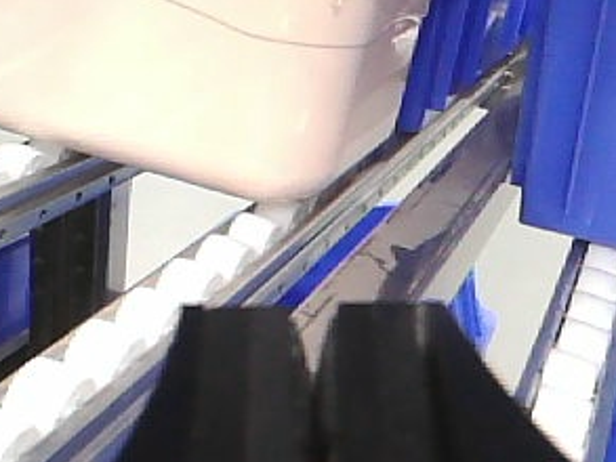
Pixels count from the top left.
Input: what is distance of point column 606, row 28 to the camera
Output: The camera is 52.8 cm from point column 606, row 28.
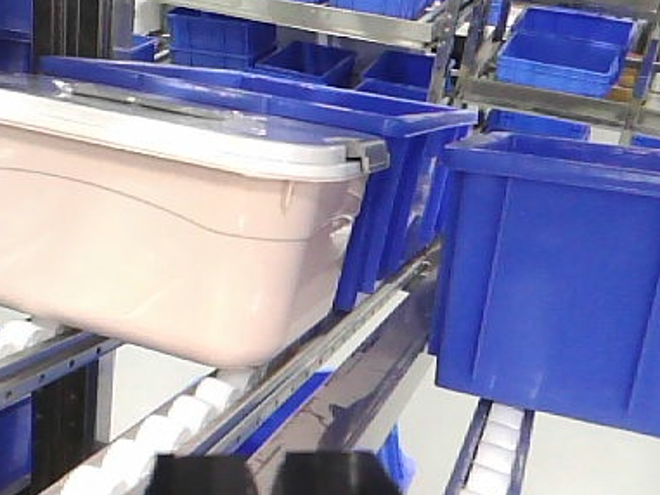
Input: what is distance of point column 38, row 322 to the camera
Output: The camera is 57.8 cm from point column 38, row 322.
